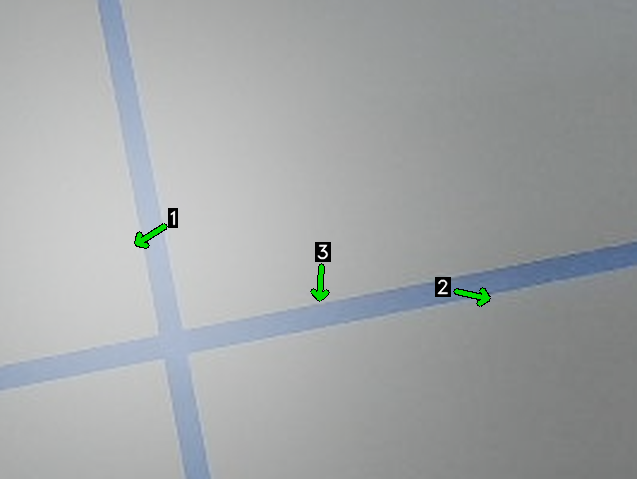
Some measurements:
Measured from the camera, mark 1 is 46.3 centimeters away.
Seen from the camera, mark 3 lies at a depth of 46.3 centimeters.
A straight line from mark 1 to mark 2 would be 14.7 centimeters long.
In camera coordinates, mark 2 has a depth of 46.7 centimeters.
